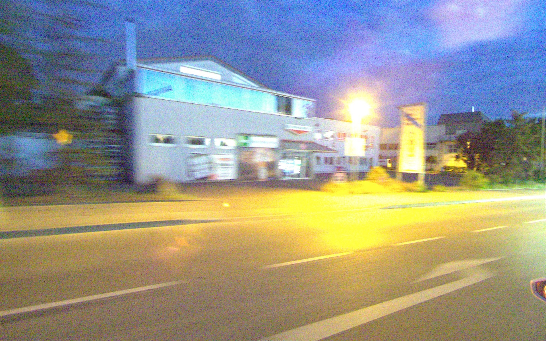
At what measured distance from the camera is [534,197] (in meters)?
17.8

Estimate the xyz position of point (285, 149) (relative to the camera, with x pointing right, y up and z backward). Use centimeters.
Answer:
(87, 196, -2456)

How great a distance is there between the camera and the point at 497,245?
5.94 meters

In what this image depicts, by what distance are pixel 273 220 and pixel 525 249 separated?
5.69 metres

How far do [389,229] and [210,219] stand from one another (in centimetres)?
476

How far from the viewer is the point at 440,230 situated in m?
7.30

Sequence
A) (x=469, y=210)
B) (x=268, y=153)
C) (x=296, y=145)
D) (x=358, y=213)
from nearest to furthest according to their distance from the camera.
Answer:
(x=358, y=213)
(x=469, y=210)
(x=268, y=153)
(x=296, y=145)

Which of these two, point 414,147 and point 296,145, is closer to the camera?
point 414,147

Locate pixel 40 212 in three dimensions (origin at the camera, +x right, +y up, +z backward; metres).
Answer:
(-5.96, -0.97, -7.12)

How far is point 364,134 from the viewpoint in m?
40.5

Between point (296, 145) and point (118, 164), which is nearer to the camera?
point (118, 164)

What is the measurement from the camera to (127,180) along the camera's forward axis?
19.0 m

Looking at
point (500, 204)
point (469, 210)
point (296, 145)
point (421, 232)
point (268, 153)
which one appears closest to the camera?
point (421, 232)

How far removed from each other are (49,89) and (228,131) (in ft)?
41.2

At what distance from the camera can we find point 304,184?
67.2ft

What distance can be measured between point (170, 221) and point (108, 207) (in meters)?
2.43

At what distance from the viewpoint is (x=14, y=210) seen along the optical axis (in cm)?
712

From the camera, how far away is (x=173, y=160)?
1799 centimetres

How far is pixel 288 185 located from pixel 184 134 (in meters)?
7.68

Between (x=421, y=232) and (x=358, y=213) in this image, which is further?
(x=358, y=213)

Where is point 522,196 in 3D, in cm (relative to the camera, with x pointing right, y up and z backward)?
(1500, -140, -1698)

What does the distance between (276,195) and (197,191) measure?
426cm

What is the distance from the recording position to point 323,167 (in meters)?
35.2
